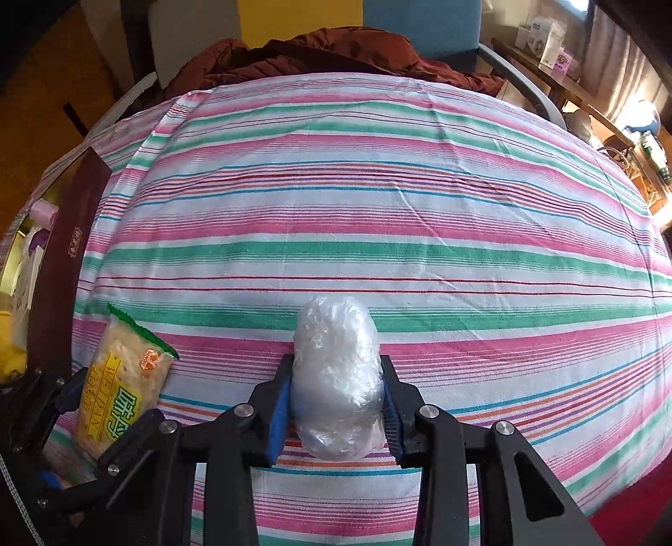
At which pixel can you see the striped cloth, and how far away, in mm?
(378, 219), 166 mm

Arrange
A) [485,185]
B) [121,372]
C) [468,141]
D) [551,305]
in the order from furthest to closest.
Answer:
[468,141] → [485,185] → [551,305] → [121,372]

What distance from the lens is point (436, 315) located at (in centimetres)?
14.1

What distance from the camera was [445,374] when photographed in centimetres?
12.7

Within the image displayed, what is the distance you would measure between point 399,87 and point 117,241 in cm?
35.0

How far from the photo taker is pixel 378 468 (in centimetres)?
10.9

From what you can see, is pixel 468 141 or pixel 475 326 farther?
pixel 468 141

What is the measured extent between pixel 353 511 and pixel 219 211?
8.35 inches

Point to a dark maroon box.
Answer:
(63, 252)

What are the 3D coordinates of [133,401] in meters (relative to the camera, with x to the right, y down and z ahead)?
(-0.110, 0.059, 0.100)

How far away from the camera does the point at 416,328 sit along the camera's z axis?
138 millimetres

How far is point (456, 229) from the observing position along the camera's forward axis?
16.2 cm

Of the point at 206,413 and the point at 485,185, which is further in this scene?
the point at 485,185

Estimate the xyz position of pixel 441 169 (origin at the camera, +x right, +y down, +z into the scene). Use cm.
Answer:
(8.8, -10.3, 18.3)

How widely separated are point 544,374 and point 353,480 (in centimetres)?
13.5

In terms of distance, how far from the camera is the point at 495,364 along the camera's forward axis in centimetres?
12.7

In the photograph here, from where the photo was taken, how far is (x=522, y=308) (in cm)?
14.0

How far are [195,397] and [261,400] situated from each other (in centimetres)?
6.8

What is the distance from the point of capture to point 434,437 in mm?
65
